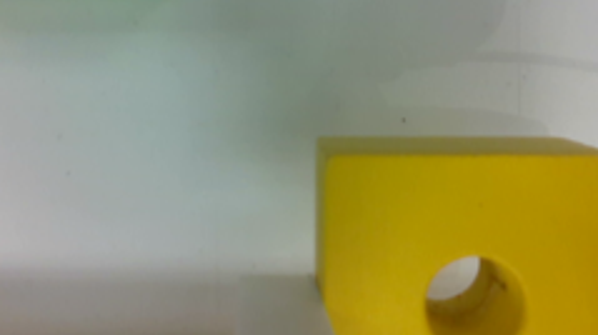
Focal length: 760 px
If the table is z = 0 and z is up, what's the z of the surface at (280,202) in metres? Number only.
0.000

